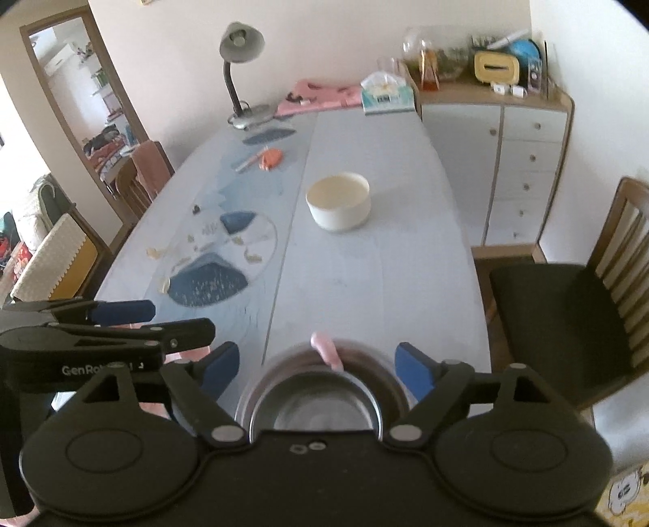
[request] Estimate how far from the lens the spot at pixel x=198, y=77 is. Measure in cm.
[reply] 104.3cm.
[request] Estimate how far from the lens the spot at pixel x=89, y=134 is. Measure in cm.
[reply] 275.8cm.
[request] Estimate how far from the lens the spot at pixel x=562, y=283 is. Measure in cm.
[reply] 64.7cm.
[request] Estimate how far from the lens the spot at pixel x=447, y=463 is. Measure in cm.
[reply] 4.5cm.
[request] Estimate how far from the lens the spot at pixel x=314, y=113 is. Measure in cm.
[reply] 91.5cm.
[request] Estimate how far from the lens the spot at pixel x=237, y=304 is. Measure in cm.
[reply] 46.3cm.
